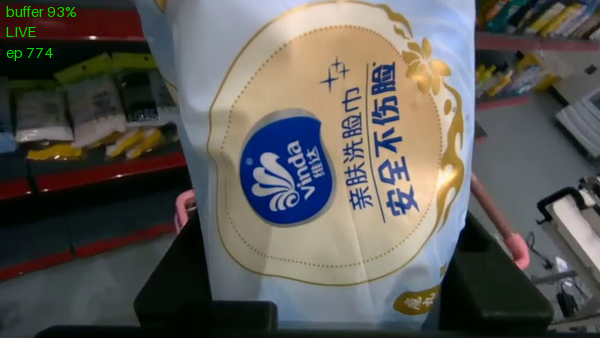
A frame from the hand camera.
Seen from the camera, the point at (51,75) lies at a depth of 31 in.
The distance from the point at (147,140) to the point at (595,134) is 153 in.
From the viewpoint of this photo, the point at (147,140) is 30 in away.
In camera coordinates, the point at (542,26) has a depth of 49 in.
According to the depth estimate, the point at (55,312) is 37 in from the camera.
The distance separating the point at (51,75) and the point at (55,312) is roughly 28 in.
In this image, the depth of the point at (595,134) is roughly 114 in.
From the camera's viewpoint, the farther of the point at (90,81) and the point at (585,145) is the point at (585,145).
